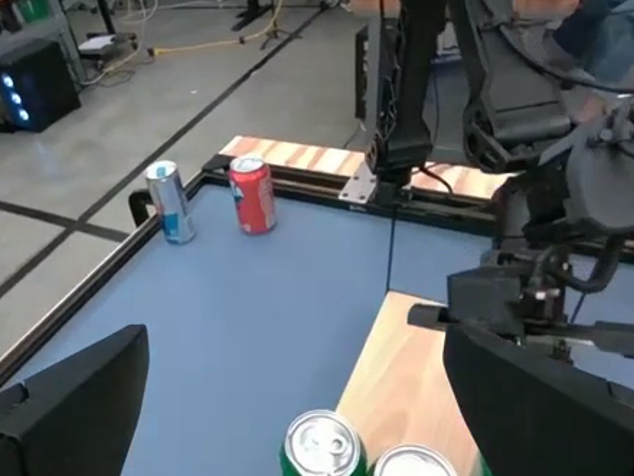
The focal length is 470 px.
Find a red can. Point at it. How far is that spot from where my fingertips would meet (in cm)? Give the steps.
Where the fingertips would meet: at (296, 346), depth ≈ 11.0 cm
Red can: at (251, 173), depth ≈ 74.0 cm
Ahead = object depth − fingertip depth = 74.0 − 11.0 = 63.0 cm
Right of the fingertips ≈ -1.3 cm
Down from the fingertips ≈ -16.3 cm
Straight-line distance = √(ahead² + right² + down²) = √(63.0² + (-1.3)² + (-16.3)²) = 65.1 cm
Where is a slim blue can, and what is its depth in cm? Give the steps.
Position in the image: (164, 179)
Opposite edges: (158, 162), (182, 243)
Size in the image = √((182 − 158)² + (243 − 162)²) = 84 px
True size ≈ 14.1 cm
Depth = focal length × true size ÷ size in the image = 470 × 14.1 ÷ 84 = 78.9 cm
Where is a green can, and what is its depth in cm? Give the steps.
Position in the image: (324, 459)
Opposite edges: (281, 464), (366, 464)
Size in the image = 366 − 281 = 85 px
True size ≈ 5.9 cm
Depth = focal length × true size ÷ size in the image = 470 × 5.9 ÷ 85 = 32.6 cm
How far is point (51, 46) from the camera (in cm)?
363.6
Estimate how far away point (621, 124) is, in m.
0.292
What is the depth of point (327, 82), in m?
3.552
